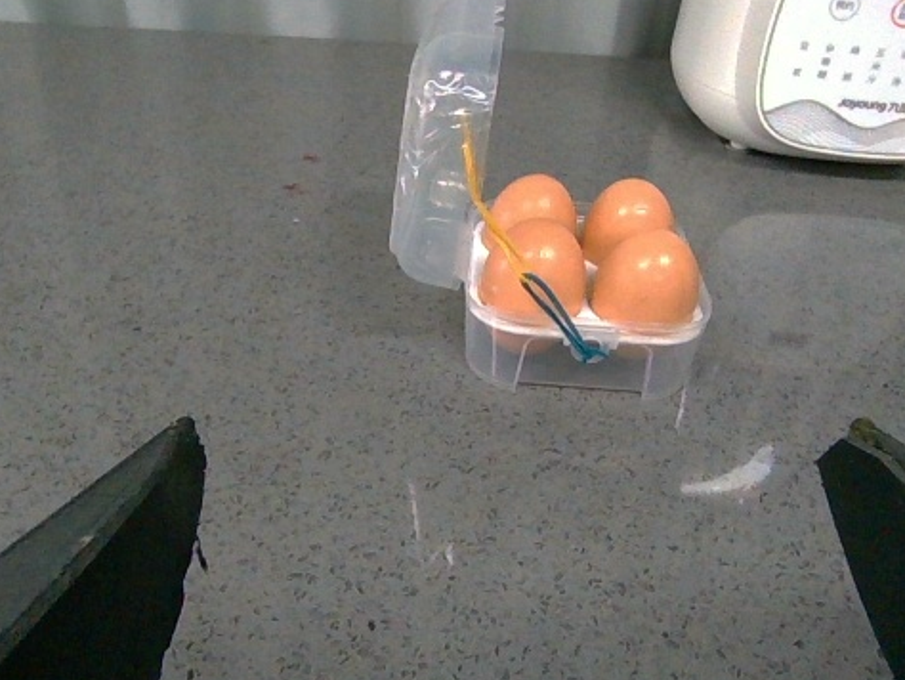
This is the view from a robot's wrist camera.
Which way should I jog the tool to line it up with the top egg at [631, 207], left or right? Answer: Right
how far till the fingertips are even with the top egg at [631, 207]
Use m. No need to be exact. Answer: ~0.23 metres
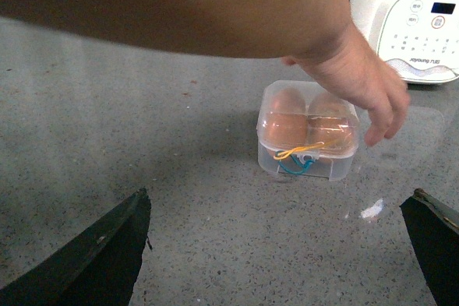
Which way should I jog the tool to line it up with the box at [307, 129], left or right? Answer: Right
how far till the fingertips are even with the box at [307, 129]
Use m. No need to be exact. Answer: ~0.19 metres
